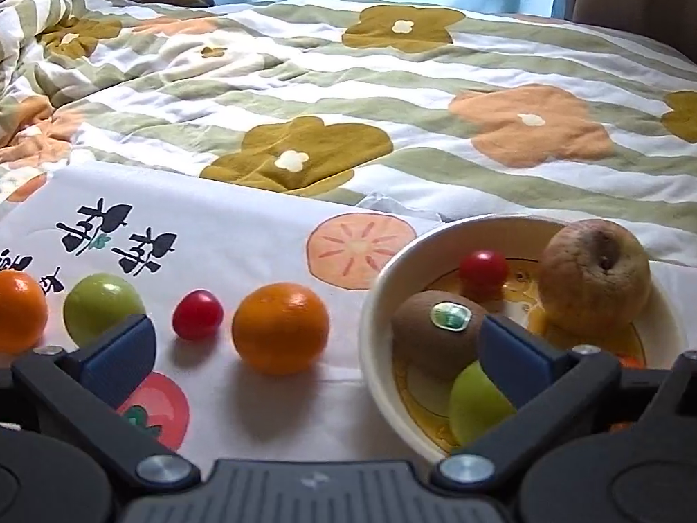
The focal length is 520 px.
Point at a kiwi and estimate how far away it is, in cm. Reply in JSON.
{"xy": [439, 351], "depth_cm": 26.3}
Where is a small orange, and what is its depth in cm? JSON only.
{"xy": [281, 326], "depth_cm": 28.3}
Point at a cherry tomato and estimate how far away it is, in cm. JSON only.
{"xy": [196, 320], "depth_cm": 31.9}
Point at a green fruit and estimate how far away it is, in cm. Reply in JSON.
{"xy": [100, 301], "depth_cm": 29.9}
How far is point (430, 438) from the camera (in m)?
0.25
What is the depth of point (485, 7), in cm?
147.5
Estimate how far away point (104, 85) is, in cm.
112.3
